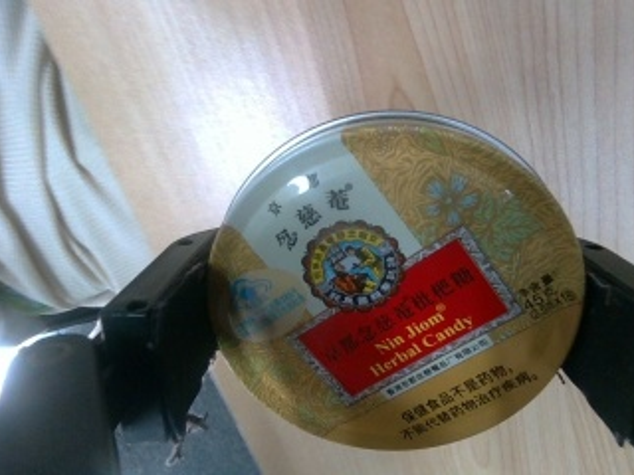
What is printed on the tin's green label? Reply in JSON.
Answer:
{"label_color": "red, not green", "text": "Nin Jiom Herbal Candy"}
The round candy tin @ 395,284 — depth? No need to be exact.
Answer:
8 cm
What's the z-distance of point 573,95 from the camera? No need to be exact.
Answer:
16 cm
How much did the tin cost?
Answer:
Can't tell from the photo.
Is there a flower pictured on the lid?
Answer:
Yes, a blue one.
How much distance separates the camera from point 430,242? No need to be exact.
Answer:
7 cm
